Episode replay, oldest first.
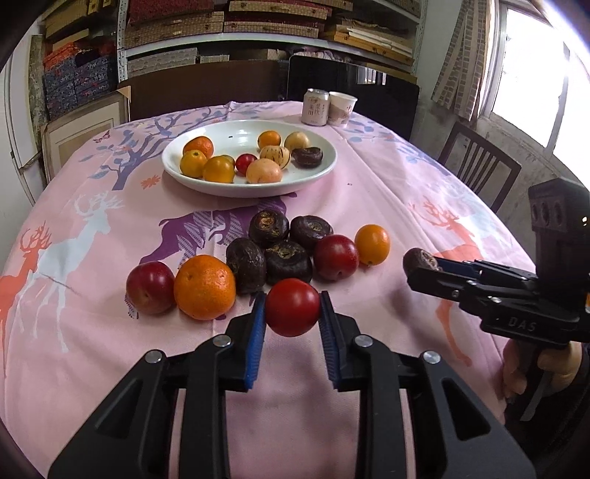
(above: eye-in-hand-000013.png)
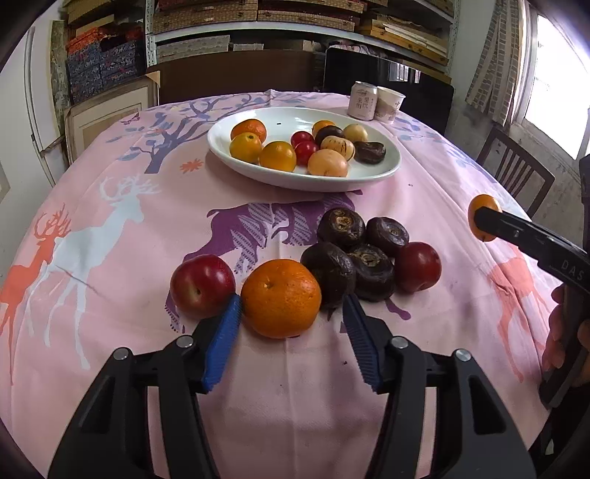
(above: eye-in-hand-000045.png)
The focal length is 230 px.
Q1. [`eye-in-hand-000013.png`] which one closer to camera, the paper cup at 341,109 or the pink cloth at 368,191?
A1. pink cloth

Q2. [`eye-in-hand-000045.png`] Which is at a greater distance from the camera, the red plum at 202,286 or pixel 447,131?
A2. pixel 447,131

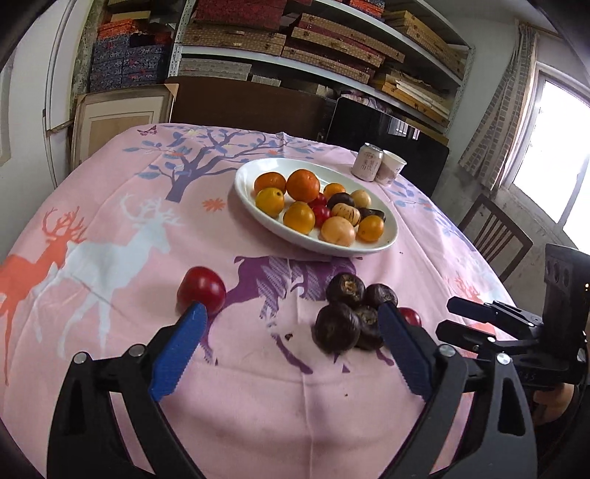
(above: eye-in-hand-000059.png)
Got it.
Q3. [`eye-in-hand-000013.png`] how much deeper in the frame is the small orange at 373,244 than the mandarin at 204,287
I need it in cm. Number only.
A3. 6.2

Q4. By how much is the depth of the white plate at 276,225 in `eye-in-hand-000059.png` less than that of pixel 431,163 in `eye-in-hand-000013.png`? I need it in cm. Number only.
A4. 18.1

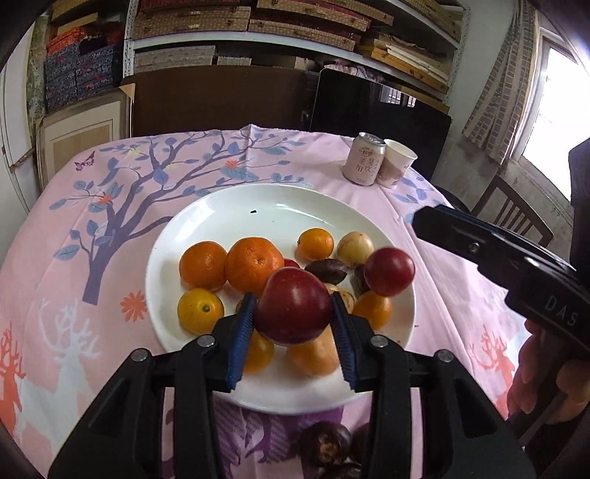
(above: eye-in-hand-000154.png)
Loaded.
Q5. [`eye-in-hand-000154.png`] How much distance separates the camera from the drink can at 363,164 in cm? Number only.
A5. 37.3

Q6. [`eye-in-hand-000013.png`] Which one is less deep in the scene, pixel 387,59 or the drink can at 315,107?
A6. drink can at 315,107

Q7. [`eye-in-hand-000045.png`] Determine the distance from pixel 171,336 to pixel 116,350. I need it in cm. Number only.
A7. 6.7

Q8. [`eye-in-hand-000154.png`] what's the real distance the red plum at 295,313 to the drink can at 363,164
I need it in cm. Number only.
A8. 34.9

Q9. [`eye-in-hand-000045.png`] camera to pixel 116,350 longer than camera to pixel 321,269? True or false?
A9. False

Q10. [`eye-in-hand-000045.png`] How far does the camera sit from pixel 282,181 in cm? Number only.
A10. 19.9

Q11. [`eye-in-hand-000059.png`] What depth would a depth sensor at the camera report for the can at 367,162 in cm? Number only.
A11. 51.6

